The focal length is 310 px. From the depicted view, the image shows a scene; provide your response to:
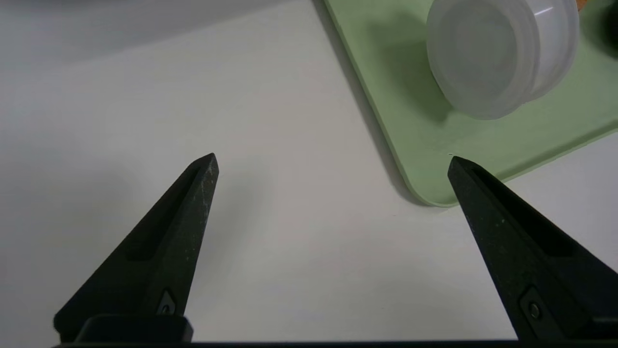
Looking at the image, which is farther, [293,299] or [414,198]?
[414,198]

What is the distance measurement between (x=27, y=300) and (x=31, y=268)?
2.1 centimetres

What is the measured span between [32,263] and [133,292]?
0.22 metres

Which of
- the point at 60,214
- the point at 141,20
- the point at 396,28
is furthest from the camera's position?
the point at 396,28

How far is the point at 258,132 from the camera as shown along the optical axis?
0.840 feet

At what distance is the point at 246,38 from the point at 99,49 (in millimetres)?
118

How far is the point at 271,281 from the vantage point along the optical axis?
238 mm

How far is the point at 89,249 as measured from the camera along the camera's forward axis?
0.22 meters

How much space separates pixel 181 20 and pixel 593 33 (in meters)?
0.41

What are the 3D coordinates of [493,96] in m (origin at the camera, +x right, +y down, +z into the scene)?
(0.137, -0.059, 0.229)

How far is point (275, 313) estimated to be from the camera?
235 mm

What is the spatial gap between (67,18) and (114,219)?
169 millimetres

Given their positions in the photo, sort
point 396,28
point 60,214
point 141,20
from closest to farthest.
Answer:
point 60,214
point 141,20
point 396,28

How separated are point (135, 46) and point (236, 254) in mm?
188

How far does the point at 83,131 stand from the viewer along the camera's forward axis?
23.6cm

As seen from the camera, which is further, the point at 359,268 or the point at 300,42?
the point at 300,42

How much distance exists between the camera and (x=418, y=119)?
27.8cm

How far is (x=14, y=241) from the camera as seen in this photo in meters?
0.22

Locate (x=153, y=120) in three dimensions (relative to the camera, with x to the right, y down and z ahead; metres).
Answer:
(-0.122, -0.044, 0.245)

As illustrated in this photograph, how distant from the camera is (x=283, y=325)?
0.23 meters

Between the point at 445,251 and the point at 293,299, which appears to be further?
the point at 445,251

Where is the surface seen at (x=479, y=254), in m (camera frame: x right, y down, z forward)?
(0.147, 0.067, 0.266)

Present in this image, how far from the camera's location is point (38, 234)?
0.22 m
